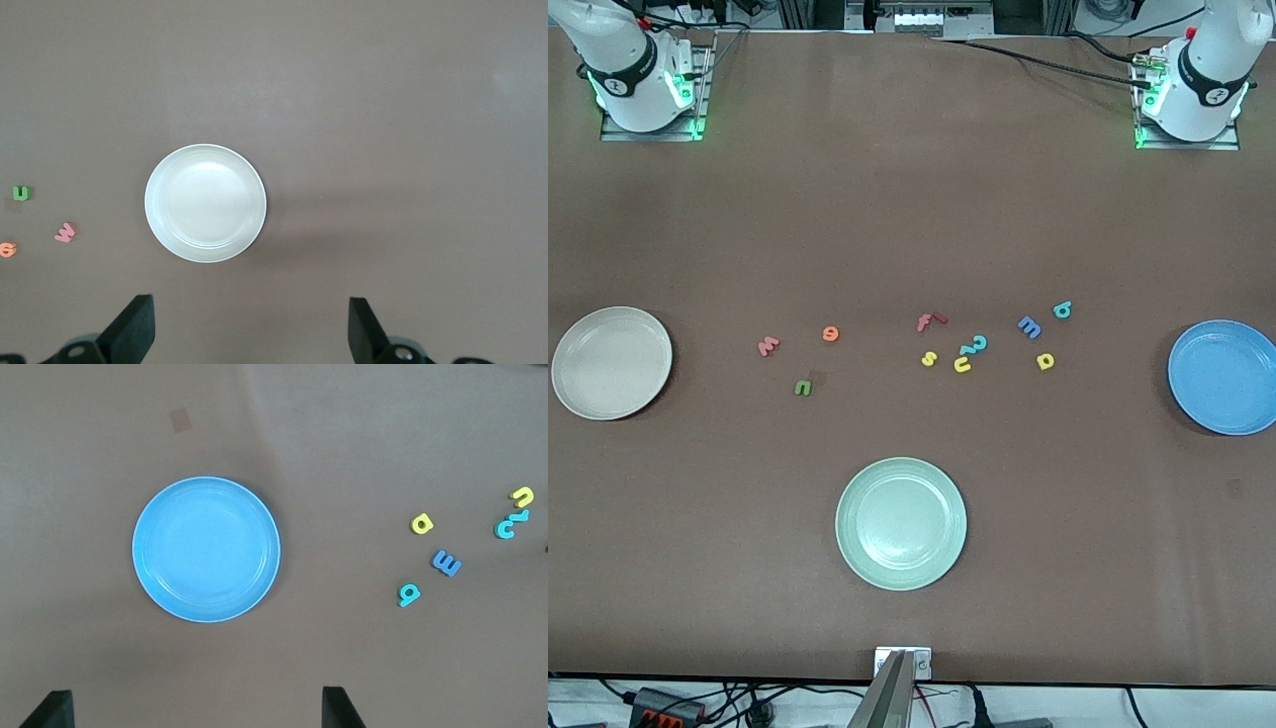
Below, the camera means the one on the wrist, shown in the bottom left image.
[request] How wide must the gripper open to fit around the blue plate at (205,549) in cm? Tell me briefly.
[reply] roughly 19.9 cm
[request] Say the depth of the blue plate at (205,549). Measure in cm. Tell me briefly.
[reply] 57.8 cm or so.
